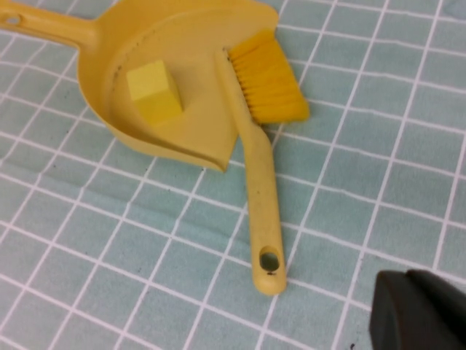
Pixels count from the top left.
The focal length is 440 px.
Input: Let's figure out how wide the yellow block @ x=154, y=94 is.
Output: Roughly 4.1 centimeters.
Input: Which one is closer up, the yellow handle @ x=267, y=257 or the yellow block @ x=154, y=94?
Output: The yellow handle.
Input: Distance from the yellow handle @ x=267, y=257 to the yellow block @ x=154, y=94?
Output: Roughly 17.1 centimeters.
